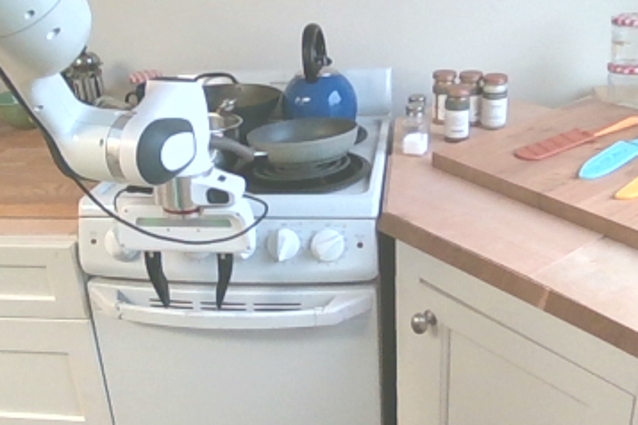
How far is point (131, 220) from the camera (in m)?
1.016
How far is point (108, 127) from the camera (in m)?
0.875
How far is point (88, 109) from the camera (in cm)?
91.1
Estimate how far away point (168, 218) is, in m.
1.010
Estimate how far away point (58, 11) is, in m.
0.676
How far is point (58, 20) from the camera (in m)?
0.680
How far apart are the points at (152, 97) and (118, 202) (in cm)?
19.9
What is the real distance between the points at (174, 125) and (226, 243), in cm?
21.1
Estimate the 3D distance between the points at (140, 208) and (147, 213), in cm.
1.3
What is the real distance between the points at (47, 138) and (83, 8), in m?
0.240
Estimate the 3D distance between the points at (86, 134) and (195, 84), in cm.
16.0
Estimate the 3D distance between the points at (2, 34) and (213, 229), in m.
0.428
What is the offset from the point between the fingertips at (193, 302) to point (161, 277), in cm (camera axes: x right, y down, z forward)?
-4.6, -4.1, -2.0
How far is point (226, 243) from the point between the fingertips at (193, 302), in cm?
12.5
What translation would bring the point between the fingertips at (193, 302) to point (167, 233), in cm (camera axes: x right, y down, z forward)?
-3.2, -11.0, -5.4
